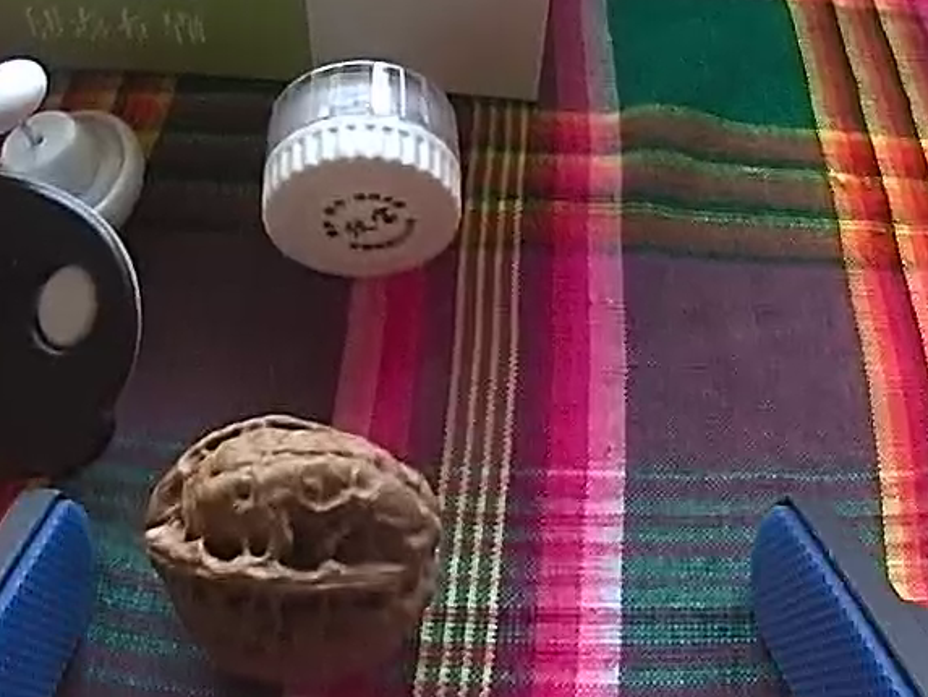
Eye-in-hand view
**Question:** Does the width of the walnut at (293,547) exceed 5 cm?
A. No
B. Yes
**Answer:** A.

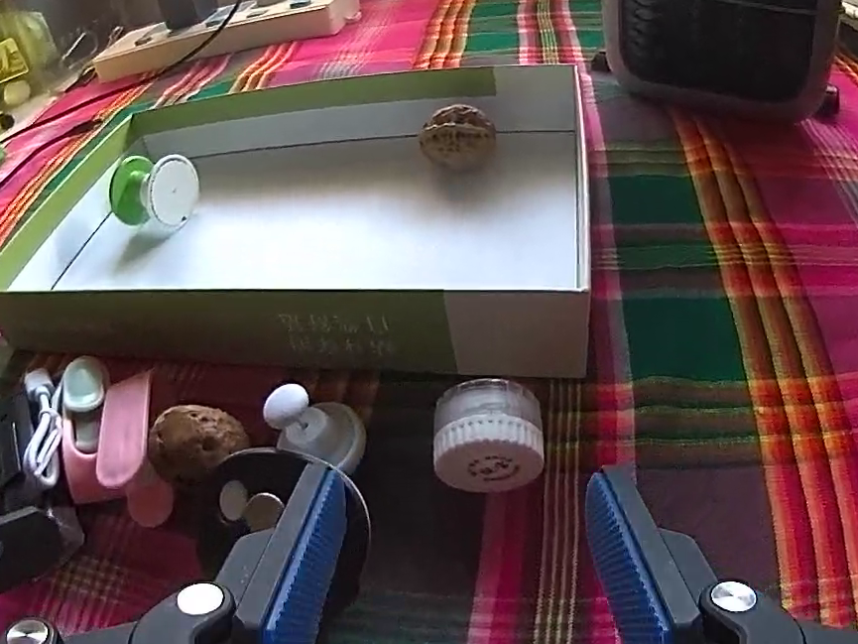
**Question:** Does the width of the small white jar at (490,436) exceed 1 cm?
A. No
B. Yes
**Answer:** B.

